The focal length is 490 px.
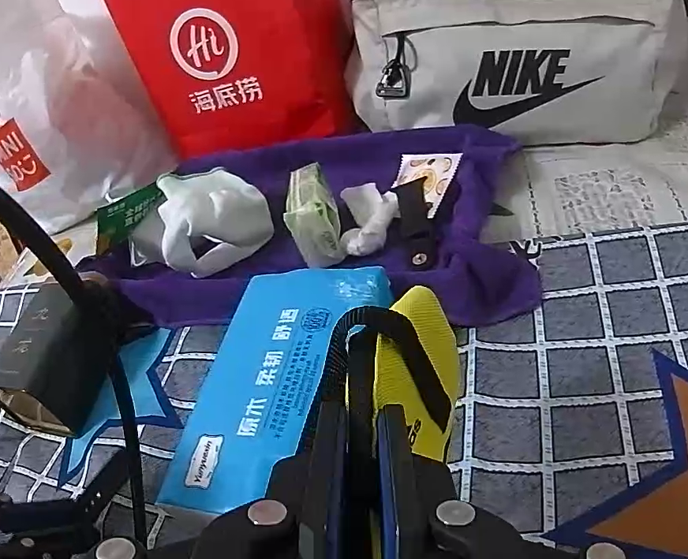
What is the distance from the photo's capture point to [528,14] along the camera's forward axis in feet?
1.203

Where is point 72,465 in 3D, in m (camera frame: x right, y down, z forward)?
(-0.198, 0.133, 0.294)

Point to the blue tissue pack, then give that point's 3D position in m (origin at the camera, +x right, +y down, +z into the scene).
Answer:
[272, 389], at (-0.034, 0.051, 0.223)

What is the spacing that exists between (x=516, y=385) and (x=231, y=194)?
0.268 metres

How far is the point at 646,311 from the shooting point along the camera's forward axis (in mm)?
255

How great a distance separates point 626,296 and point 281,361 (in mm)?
211

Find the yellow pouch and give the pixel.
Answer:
(429, 338)

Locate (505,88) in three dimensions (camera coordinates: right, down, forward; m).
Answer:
(0.142, -0.171, 0.393)

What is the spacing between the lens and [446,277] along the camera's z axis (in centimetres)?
28.0

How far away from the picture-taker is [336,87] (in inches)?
19.31

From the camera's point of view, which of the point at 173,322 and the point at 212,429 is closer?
the point at 212,429

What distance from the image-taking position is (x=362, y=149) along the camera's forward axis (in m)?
0.454

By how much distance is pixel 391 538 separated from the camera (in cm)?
6.8

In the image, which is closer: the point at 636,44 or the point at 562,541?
the point at 562,541

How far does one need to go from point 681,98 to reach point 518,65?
0.799 ft

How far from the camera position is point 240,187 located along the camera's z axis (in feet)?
1.329

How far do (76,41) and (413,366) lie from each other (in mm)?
588

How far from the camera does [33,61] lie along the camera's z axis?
0.430 metres
